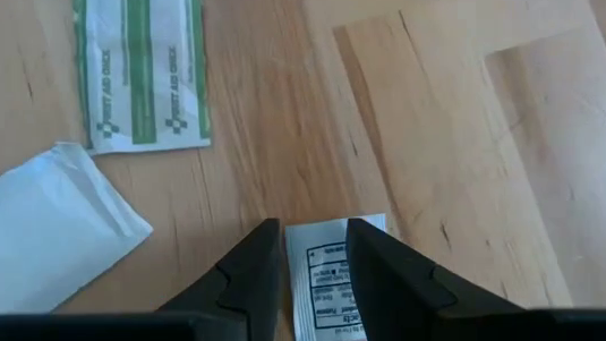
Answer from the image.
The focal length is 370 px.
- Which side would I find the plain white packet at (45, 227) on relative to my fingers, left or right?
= left
